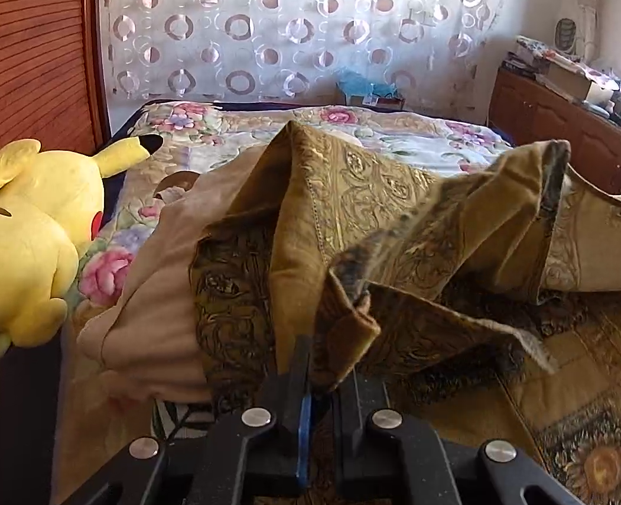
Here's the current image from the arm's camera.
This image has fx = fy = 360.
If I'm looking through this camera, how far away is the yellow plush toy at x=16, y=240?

33.6cm

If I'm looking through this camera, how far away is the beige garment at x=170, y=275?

19.8cm

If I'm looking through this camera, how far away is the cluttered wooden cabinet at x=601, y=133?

117.7cm

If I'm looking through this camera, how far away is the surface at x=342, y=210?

18.7cm

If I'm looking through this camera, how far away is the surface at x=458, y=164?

106.2cm

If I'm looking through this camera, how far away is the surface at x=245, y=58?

167.5cm

